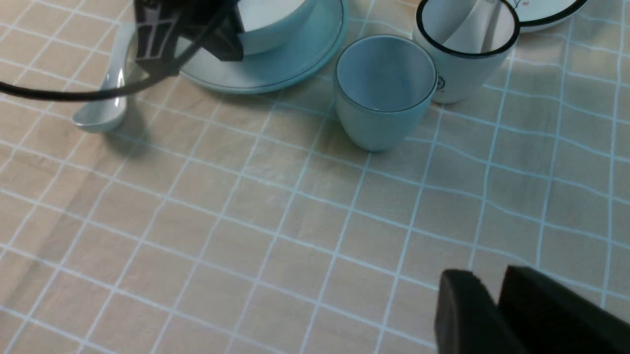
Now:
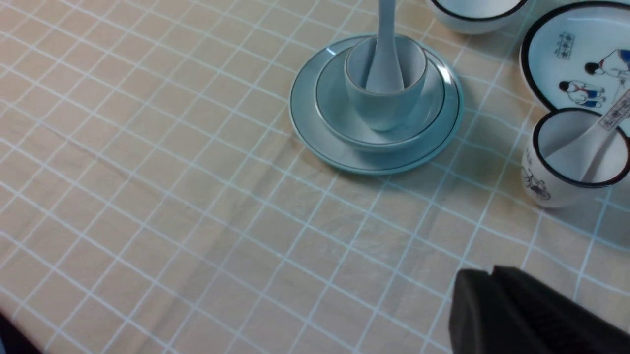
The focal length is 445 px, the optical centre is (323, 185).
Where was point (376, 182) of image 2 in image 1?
[265, 103]
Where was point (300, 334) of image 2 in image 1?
[191, 275]
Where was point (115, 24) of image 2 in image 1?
out of view
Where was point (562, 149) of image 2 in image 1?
[455, 33]
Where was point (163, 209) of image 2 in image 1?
[12, 166]
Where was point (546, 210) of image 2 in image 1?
[446, 106]
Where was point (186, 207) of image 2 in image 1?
[40, 160]
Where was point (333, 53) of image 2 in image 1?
out of view
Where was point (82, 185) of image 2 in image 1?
out of view
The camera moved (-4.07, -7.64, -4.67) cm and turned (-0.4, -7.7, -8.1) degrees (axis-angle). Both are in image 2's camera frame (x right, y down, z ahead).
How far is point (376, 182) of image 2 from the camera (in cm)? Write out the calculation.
Match in image 1: (265, 103)
Lens distortion: small
With the camera's turn undone = (265, 103) rotated by (0.4, 7.7, 8.1) degrees = (337, 97)
Parallax in y = 97 − 182 = -85 px
Pixels from centre = 97 − 185 = -88 px
Depth = (focal length × move down − pixels from centre × move ahead) ÷ parallax = (445 × (-7.64) − (-88) × (-4.67)) ÷ (-85) = (-3399.8 − 410.96) ÷ (-85) = -3810.76 ÷ (-85) = 44.8 cm
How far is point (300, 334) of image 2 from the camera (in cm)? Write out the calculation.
Match in image 1: (191, 275)
Lens distortion: small
With the camera's turn undone = (191, 275) rotated by (0.4, 7.7, 8.1) degrees = (243, 254)
Parallax in y = 254 − 334 = -80 px
Pixels from centre = 254 − 185 = 69 px
Depth = (focal length × move down − pixels from centre × move ahead) ÷ parallax = (445 × (-7.64) − 69 × (-4.67)) ÷ (-80) = (-3399.8 − (-322.23)) ÷ (-80) = -3077.57 ÷ (-80) = 38.5 cm
